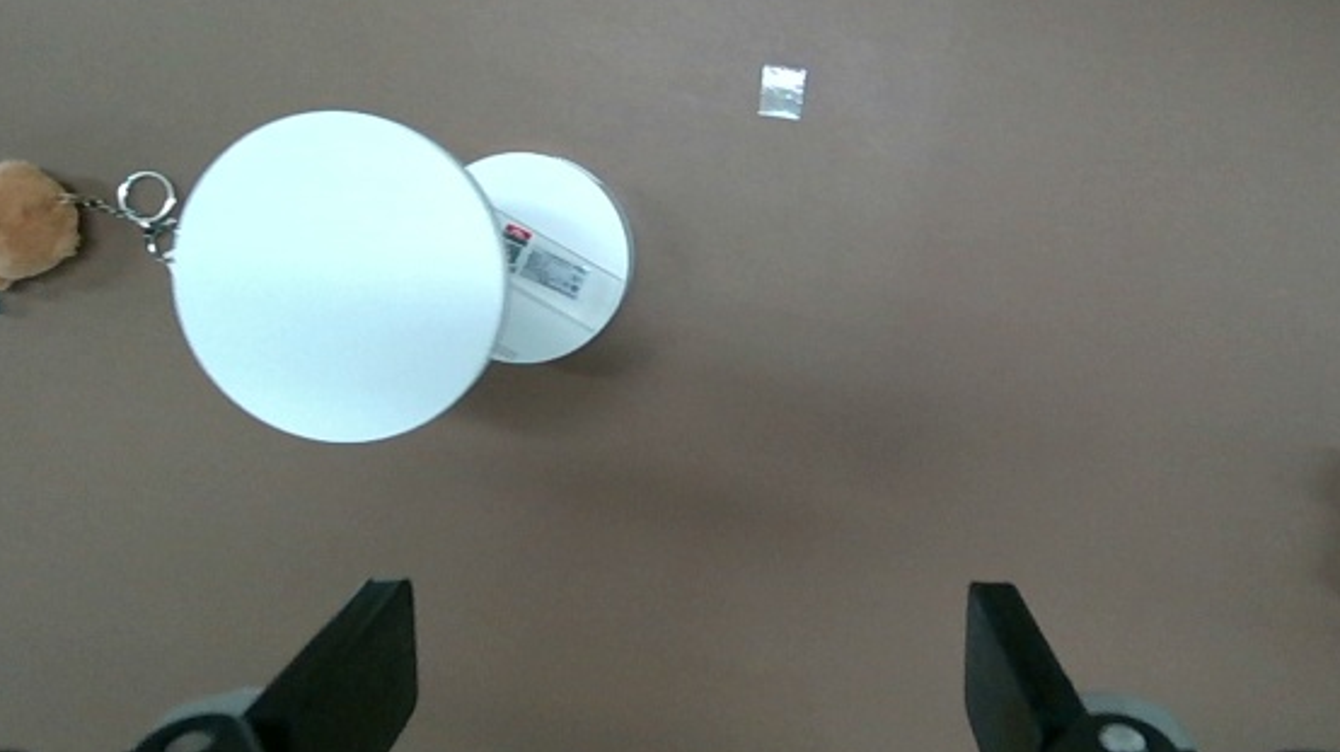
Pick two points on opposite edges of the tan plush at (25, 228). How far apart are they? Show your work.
Actual size ≈ 6.2 cm
Edge pixels: (25, 163), (25, 276)
Apparent size = 276 − 163 = 113 px
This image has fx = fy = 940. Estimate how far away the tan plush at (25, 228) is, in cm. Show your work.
Distance = focal length × actual size ÷ apparent size = 940 × 6.2 ÷ 113 = 51.6 cm
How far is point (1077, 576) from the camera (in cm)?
57.7
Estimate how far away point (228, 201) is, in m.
0.321
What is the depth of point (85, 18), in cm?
52.5
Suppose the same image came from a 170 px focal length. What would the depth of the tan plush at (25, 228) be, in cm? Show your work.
Distance = focal length × actual size ÷ apparent size = 170 × 6.2 ÷ 113 = 9.3 cm
